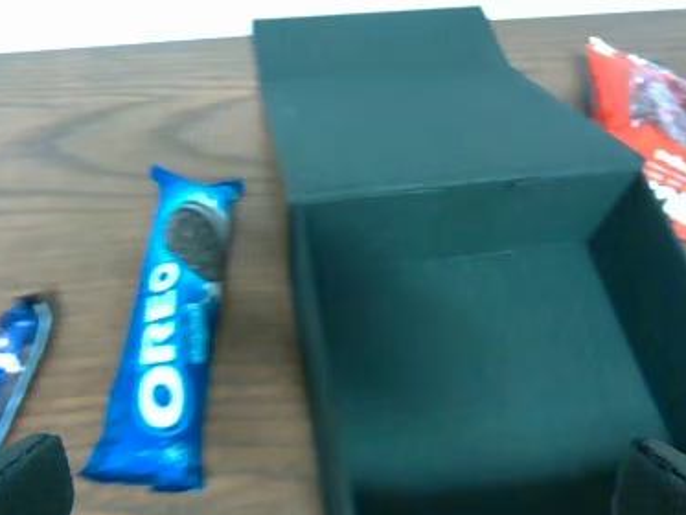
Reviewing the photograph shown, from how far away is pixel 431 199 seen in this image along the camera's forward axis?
1.047 ft

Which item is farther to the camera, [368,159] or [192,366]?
[368,159]

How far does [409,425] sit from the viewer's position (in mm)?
324

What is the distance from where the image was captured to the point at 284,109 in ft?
1.328

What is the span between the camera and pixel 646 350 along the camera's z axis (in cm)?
34.4

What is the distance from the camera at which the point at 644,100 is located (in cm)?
41.9

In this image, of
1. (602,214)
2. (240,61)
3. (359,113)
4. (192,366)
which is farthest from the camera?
(240,61)

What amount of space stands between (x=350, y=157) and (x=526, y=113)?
13.4cm

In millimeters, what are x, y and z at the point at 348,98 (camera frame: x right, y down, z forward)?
(4, -114, 430)

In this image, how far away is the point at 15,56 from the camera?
1.469ft

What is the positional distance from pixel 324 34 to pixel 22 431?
0.357 meters

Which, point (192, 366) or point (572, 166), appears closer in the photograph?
point (192, 366)

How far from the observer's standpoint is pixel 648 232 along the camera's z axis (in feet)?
1.080

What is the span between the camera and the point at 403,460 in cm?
31.4

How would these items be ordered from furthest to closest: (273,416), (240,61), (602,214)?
(240,61)
(602,214)
(273,416)

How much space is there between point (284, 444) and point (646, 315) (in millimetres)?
216

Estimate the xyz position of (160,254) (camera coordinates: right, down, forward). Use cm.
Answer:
(-9.9, -0.1, 32.4)

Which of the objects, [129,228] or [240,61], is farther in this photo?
[240,61]

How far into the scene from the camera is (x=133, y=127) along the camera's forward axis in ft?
1.379

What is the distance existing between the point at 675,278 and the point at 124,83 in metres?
0.388

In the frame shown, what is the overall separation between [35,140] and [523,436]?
0.367 m

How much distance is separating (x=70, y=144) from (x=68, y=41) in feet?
0.424

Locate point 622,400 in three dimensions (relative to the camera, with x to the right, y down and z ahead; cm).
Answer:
(16.0, 8.2, 34.1)
